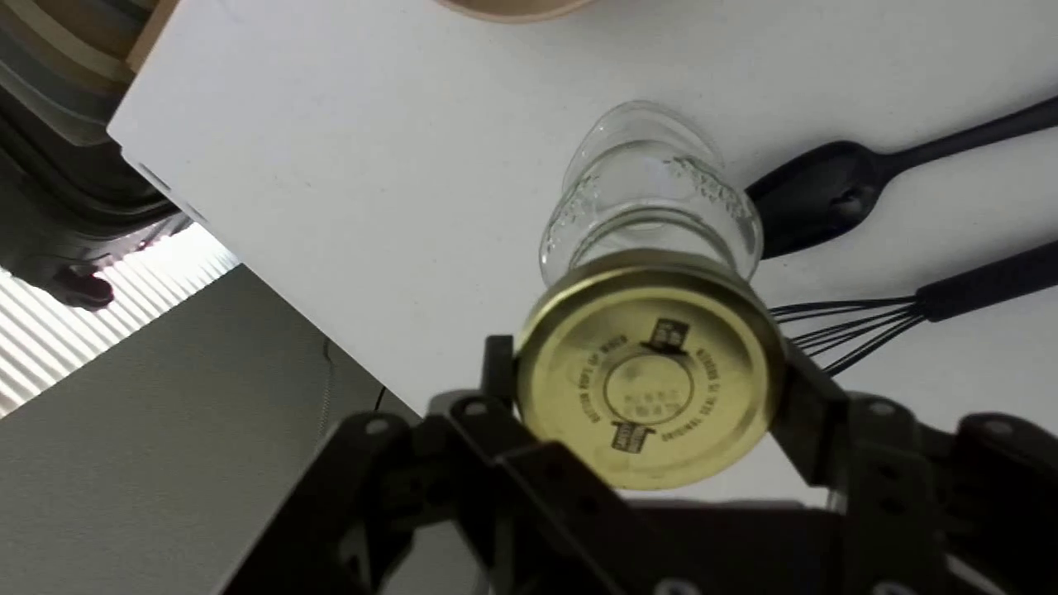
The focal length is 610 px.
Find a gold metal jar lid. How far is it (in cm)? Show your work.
Location: (651, 358)
Endpoints: (544, 295), (760, 437)
Span in the image = sqrt((760 - 544)^2 + (437 - 295)^2) = 258 px
True span ≈ 6.6 cm
Distance = focal length * true span / span in the image = 610 * 6.6 / 258 = 15.6 cm
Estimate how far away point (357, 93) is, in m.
0.37
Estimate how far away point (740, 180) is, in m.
0.36
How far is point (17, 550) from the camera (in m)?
0.58
